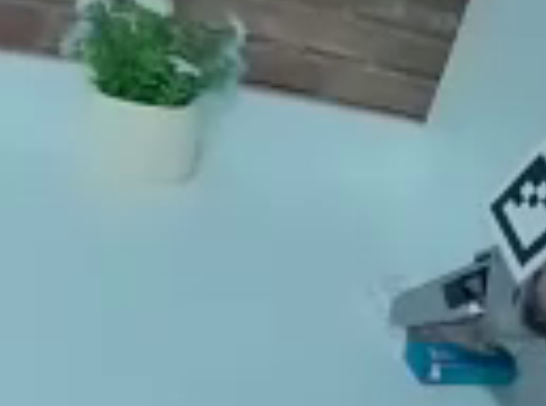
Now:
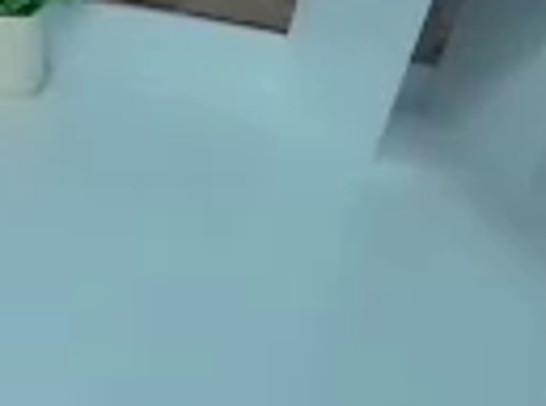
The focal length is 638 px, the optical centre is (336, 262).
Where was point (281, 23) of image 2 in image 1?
[419, 110]
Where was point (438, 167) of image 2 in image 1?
out of view
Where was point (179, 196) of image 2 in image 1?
[327, 296]
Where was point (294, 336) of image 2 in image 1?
out of view
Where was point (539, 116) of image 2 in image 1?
out of view
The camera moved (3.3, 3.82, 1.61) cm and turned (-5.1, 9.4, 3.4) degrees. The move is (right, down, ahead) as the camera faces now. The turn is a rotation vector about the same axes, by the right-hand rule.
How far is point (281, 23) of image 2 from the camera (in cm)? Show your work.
In image 1: (419, 110)
Lens distortion: too large to triangulate
Estimated depth ≈ 88.1 cm
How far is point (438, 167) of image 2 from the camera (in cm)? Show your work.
In image 1: out of view, so can't triangulate
Estimated depth ≈ 79.3 cm
